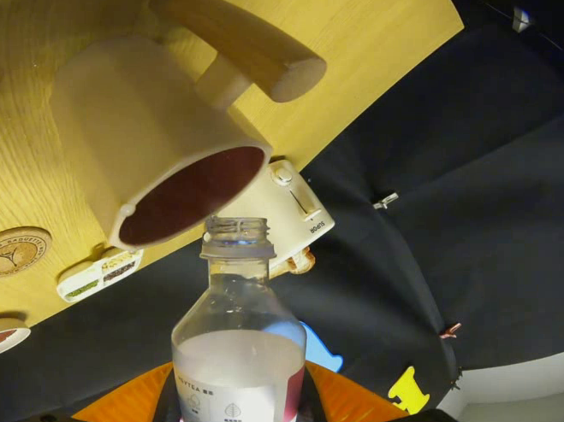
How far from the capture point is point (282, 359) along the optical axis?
9.3 cm

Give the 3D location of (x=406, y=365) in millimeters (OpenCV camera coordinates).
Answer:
(558, 708, 923)

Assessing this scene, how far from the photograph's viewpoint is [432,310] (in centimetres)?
110.4

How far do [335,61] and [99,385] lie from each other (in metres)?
0.858

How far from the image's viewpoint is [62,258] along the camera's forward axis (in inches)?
9.91

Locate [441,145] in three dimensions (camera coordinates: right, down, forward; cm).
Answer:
(58.3, -29.1, 88.2)

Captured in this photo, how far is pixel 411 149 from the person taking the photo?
3.146ft

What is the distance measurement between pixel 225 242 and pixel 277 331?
0.148 feet

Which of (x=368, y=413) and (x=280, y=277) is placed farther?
(x=280, y=277)

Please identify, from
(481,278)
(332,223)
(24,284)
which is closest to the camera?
(24,284)

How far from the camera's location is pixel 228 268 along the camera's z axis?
0.344ft

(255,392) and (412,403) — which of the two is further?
(412,403)

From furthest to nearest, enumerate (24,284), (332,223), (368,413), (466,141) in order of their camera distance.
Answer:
(466,141) → (332,223) → (24,284) → (368,413)

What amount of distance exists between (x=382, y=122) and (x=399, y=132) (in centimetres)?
7.7

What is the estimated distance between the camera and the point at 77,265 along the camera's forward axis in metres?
0.292

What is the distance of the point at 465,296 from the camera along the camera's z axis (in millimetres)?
1042

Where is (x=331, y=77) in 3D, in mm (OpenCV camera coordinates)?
(74, -214, 344)

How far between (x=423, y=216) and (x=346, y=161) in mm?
400

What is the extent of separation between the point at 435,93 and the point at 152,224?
3.421ft

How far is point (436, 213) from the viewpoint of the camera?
1.003m

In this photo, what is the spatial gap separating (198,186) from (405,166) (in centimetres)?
102.7

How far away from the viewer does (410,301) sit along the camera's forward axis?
3.557 ft

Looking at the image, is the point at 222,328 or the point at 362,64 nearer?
the point at 222,328
